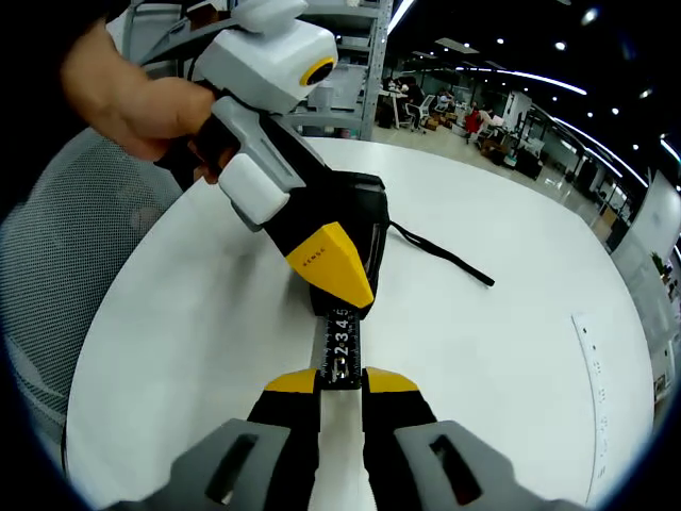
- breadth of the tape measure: 2 cm.
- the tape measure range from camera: 12 cm.
